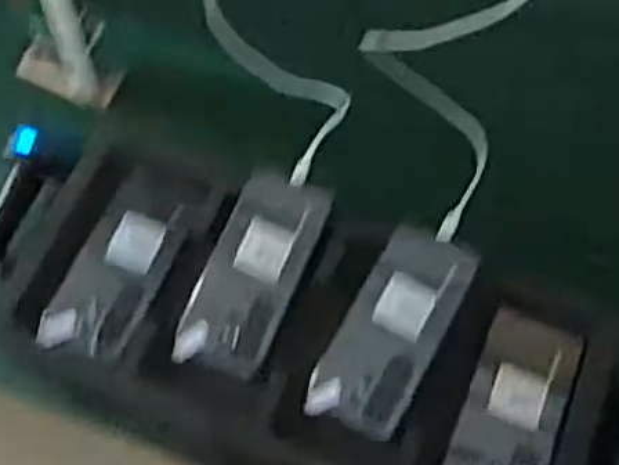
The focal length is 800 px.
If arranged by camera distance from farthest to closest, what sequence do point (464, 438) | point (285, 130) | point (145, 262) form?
point (285, 130) → point (145, 262) → point (464, 438)

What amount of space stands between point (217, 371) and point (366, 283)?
14.3cm

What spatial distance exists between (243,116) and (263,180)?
170mm

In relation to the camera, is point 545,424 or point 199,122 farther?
point 199,122

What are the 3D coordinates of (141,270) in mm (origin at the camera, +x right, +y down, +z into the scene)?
(-145, 33, 689)

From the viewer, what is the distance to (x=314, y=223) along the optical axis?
68.9 centimetres

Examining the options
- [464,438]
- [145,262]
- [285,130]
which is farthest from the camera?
[285,130]

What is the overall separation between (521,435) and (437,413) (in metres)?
0.067

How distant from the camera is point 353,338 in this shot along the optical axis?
25.84 inches

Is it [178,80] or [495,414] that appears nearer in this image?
[495,414]

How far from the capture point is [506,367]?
657 mm

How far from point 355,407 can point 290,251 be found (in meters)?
0.141

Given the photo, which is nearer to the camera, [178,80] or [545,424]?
[545,424]

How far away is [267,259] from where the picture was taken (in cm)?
67.7

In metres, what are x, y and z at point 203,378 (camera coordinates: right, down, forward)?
(-0.087, 0.119, 0.655)

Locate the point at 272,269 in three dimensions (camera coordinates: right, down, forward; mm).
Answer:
(-31, 31, 674)

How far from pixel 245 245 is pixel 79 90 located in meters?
0.352

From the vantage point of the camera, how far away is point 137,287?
684mm

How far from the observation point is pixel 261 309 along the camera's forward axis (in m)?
0.662

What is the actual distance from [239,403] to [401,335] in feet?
0.462

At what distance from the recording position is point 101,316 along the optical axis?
67.1 cm

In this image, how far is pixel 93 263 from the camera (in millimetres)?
685

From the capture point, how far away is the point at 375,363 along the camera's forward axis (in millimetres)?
643
